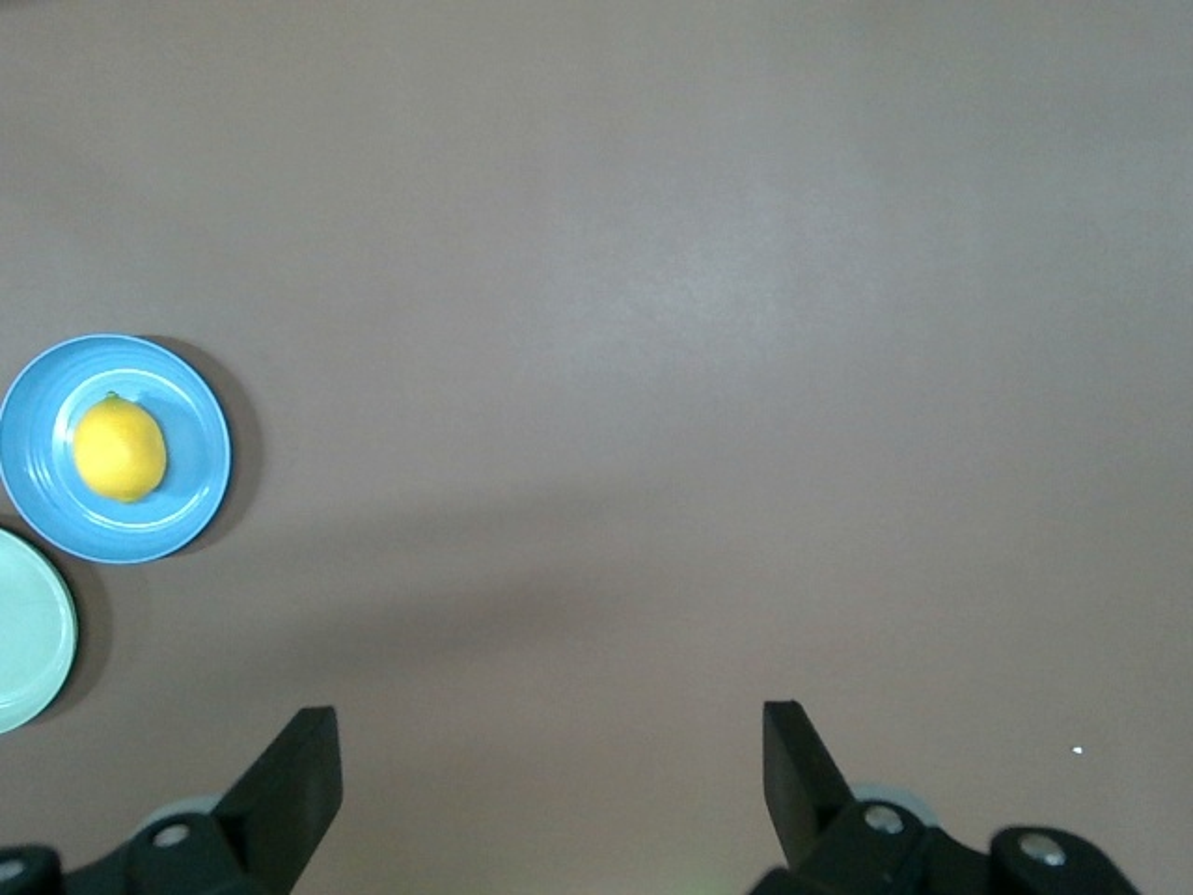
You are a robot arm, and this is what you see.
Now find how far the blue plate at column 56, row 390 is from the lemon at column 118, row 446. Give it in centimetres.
10.3 cm.
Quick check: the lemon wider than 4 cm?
Yes.
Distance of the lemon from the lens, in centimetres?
57.8 cm.
